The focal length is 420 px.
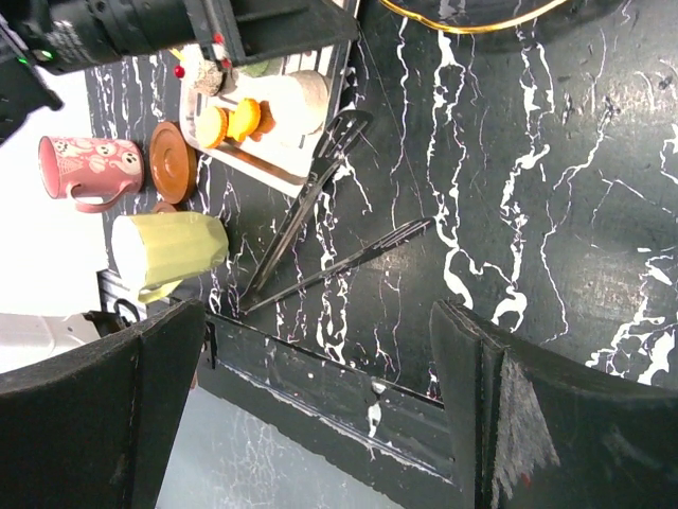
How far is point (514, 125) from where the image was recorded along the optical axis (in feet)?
0.910

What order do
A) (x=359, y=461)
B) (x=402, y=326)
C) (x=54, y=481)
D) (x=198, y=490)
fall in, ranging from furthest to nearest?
(x=198, y=490) > (x=359, y=461) > (x=402, y=326) > (x=54, y=481)

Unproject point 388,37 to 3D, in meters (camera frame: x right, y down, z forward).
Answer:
(0.038, -0.175, 0.328)

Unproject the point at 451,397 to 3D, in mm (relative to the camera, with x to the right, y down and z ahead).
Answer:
(33, 41, 124)

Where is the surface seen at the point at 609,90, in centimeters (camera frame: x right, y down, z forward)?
(15.7, -9.8, 24.0)

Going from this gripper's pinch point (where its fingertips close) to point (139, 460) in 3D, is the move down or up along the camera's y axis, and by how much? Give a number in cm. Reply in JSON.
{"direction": "down", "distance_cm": 3.0}

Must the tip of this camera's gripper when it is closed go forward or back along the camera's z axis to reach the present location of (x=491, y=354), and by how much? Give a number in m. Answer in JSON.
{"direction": "back", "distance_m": 0.055}

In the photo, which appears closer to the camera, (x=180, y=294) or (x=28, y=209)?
(x=180, y=294)

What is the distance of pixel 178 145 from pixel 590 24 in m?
0.469

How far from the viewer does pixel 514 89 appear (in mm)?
274

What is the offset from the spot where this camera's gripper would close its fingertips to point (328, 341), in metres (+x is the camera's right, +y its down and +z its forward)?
(-0.003, 0.069, 0.280)

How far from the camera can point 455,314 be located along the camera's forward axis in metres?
0.123

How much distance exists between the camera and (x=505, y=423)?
0.087m

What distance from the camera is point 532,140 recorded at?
27.1 centimetres

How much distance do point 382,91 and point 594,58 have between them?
152mm

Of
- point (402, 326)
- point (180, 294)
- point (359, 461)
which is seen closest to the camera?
point (402, 326)

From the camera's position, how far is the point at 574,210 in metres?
0.262

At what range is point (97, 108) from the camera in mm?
718

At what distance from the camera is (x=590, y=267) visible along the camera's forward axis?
26.1 cm

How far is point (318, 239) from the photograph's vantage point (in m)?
0.416

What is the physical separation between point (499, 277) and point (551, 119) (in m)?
0.111

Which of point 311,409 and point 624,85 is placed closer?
point 624,85

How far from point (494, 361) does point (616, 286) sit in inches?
8.30

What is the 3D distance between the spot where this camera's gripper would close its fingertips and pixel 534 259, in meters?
0.195

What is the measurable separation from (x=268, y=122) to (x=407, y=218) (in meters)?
0.194

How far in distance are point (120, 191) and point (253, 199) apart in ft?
0.848

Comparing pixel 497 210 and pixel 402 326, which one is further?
pixel 402 326
